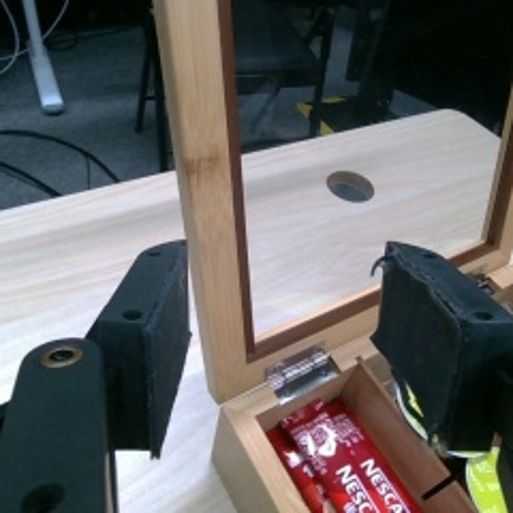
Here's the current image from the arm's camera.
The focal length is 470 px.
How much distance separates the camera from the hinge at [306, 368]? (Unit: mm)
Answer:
The depth is 244 mm.
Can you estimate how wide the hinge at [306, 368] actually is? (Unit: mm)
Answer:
Looks like 17 mm.
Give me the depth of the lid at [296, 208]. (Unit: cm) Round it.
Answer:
It's about 22 cm away.
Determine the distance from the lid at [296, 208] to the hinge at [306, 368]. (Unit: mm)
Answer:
It's about 87 mm.
